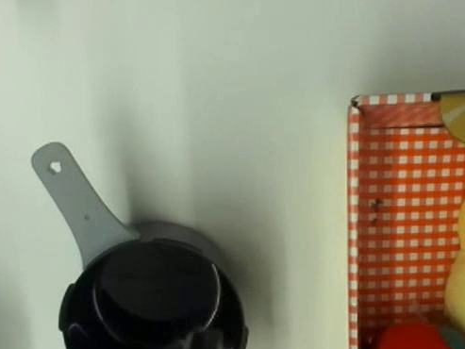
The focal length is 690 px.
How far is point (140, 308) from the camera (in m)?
0.514
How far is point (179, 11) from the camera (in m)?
0.462
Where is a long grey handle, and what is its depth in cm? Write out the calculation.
Pixel: (99, 232)
Edge pixels: (51, 142), (109, 248)
Size in pixels = sqrt((109 - 51)**2 + (248 - 142)**2) = 121 px
True size ~ 7.1 cm
Depth = focal length * true size / size in pixels = 690 * 7.1 / 121 = 40.5 cm
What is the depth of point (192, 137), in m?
0.485
